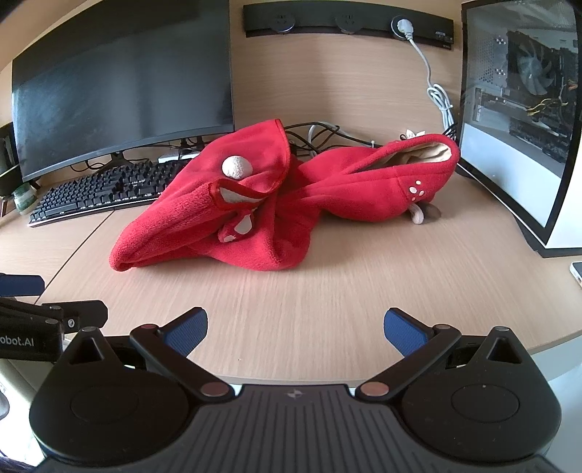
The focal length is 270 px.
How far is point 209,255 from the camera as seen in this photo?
28.6 centimetres

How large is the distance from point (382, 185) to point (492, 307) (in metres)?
0.196

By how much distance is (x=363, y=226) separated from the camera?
1.148ft

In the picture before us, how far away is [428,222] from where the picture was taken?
35.4 cm

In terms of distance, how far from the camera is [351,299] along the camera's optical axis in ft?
0.834

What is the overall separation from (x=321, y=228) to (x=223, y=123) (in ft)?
0.945

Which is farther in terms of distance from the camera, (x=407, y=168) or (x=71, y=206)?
(x=71, y=206)

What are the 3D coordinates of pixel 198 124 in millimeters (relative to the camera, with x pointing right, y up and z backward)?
(-180, 232, -471)

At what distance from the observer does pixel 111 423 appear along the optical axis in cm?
3.9

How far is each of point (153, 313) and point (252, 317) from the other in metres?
0.101

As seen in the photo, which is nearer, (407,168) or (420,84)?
(407,168)

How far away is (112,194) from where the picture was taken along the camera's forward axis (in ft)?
1.393

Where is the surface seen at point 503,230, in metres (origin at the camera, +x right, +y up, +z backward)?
(0.322, 0.025, -0.332)

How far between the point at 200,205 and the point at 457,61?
63.9 centimetres

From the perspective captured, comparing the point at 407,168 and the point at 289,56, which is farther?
the point at 289,56

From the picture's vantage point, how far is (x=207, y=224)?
25.8 cm

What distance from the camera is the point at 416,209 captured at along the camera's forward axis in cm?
34.3
